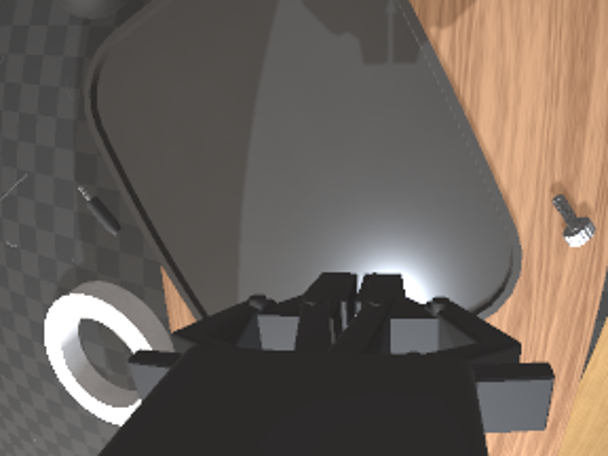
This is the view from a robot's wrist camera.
**Question:** More than 25 inches between the camera and the point at (226, 260)?
**Answer:** no

**Question:** How far away does the bolt seen at (575, 226) sit from the point where this was shot (inches)?
**Answer:** 8.8

**Question:** Estimate how far from the lens the plug seen at (102, 214) is. [inches]
**Answer:** 11.5

**Question:** Quick one: the point at (58, 292) or the point at (469, 182), which is farther out from the camera?
**Answer:** point at (58, 292)

**Question:** Going by depth from the camera, is the point at (15, 343) the nearer one relative to the tray seen at (298, 129)?
**Answer:** no

**Question:** For this image, determine the depth of the point at (499, 178). [inches]
**Answer:** 9.4

